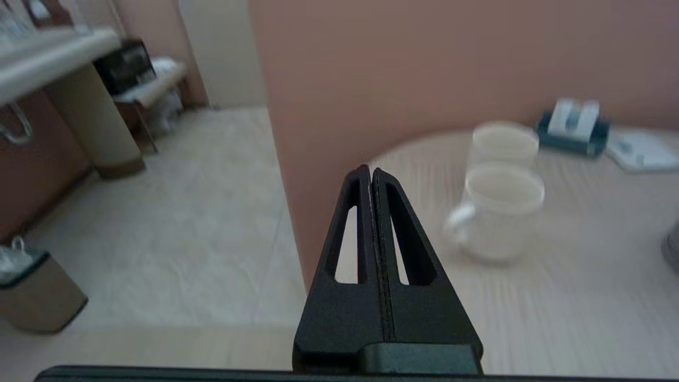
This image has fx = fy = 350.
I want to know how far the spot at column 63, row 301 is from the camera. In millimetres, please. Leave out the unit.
1303
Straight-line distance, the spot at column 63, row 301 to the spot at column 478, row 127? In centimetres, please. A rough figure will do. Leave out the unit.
157
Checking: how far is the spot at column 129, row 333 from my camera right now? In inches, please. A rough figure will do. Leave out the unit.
50
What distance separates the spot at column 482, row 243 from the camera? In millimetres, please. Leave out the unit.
442
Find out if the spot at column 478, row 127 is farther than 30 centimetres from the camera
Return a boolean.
true
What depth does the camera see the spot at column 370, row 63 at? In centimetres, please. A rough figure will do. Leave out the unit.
66
